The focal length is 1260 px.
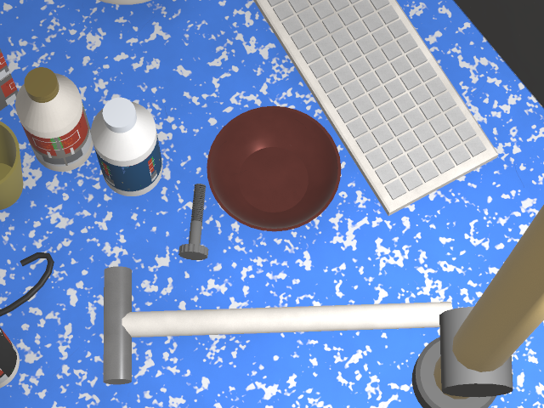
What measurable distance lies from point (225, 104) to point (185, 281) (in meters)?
0.195

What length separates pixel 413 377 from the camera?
1.196m

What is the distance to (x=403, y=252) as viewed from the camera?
4.116ft

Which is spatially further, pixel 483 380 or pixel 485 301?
pixel 483 380

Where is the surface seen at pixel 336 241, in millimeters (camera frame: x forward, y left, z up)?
(1257, -64, -38)

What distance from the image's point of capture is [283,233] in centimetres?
125.9

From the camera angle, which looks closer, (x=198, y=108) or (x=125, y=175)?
(x=125, y=175)

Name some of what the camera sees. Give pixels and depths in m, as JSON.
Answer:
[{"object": "hammer", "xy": [238, 320], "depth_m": 1.202}]

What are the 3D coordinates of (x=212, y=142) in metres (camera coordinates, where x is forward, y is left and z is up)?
(1.290, 0.061, 0.063)

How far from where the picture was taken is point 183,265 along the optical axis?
1.246 meters

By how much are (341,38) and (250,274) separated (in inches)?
10.60

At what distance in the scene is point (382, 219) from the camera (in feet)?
4.152

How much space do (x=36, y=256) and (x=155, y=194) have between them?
0.133m

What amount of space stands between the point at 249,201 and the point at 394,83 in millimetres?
195

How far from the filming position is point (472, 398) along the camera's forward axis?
3.845ft

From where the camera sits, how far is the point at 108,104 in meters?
1.147

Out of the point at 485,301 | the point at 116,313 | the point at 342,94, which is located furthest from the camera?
the point at 342,94

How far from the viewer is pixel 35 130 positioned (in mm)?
1179
